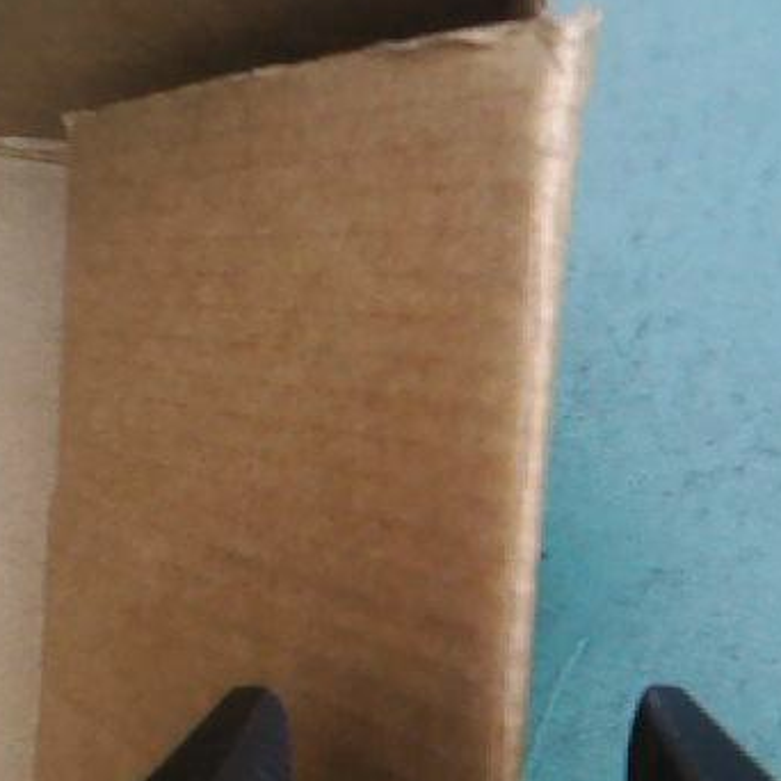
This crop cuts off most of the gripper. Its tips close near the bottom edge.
Distance from the jaw tips to the box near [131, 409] along the approach axis? Answer in centimeters.

roughly 6.0 cm

In this wrist-cam shot, is the box on the left or the right side of the fingers?

left

Should the gripper go up or down in the onboard camera view so it's aimed squarely at the box?

up

